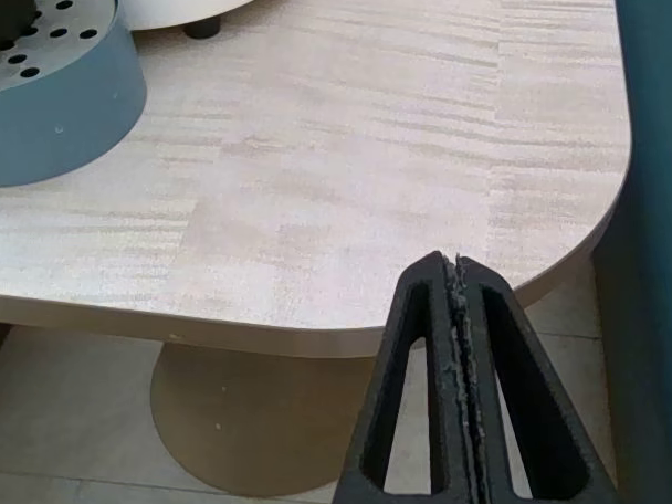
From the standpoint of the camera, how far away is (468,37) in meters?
0.412

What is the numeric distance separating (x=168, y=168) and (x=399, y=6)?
0.183 metres

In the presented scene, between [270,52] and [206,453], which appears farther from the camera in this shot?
[206,453]

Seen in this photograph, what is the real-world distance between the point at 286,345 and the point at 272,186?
0.085 meters

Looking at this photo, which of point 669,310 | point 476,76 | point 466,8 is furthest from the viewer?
point 669,310

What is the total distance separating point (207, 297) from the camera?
0.292m

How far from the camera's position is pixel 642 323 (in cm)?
73.9

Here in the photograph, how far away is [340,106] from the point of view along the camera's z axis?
1.227 ft

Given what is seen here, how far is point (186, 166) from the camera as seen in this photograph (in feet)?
1.141

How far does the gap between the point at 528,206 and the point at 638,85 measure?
0.659 meters

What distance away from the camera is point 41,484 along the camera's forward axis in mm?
1007

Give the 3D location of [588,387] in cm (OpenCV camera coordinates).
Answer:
(38.1, 20.4, 103.2)

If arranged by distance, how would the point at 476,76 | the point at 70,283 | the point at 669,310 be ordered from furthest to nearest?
the point at 669,310 > the point at 476,76 > the point at 70,283

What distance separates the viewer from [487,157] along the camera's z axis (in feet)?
1.131

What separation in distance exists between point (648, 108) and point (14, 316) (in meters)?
0.783

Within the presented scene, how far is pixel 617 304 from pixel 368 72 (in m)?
0.591

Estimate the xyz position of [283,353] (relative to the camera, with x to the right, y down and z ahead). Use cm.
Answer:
(-2.1, 4.1, 28.8)

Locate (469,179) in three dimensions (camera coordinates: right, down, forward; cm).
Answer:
(6.3, -3.4, 33.4)

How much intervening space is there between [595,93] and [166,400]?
86.6 cm

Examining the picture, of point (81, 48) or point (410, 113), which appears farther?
point (410, 113)

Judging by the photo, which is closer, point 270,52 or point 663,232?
point 270,52

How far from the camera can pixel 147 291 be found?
29.6 cm

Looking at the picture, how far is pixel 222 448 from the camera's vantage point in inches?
40.21
